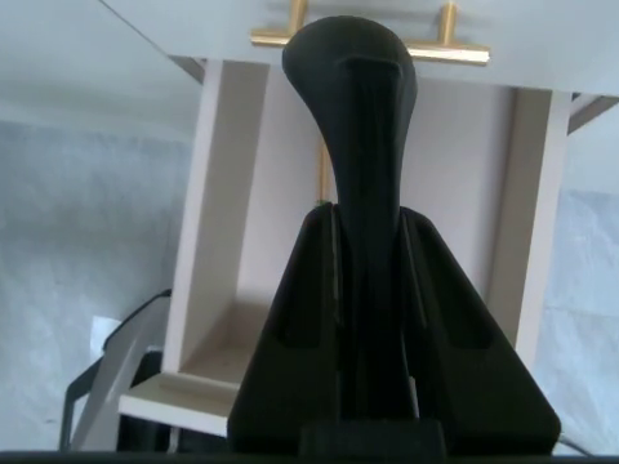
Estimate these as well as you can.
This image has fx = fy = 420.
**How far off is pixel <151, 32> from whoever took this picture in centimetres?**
It's roughly 38.7 centimetres from the lens.

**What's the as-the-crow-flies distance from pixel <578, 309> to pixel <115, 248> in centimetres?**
Approximately 110.3 centimetres.

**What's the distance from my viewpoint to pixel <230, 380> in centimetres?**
45.8 centimetres from the camera.

